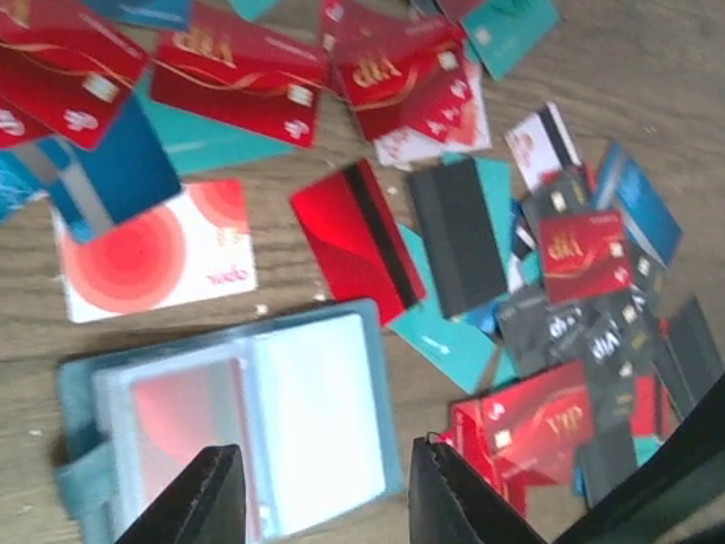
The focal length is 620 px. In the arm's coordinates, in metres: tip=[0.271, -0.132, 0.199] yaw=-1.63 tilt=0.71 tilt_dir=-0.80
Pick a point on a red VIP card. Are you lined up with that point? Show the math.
Red VIP card: pixel (232, 71)
Going straight down, the gripper lands at: (109, 371)
Error right in the image ≈ 0.058 m
Error up in the image ≈ 0.138 m
Image right, in the arm's axes = (cos(yaw), sin(yaw)) = (cos(-1.63), sin(-1.63)) = (-0.059, -0.998)
Image up, in the arm's axes = (-sin(yaw), cos(yaw)) = (0.998, -0.059)
Move = error right · image right + error up · image up = 0.058 · (-0.059, -0.998) + 0.138 · (0.998, -0.059) = (0.134, -0.066) m
Goal = tip + move = (0.271, -0.132) + (0.134, -0.066) = (0.405, -0.198) m
Distance to move = √(0.134² + (-0.066)²) = 0.149 m
Lined up (within 0.02 m)? 0.149 ≥ 0.02, so no
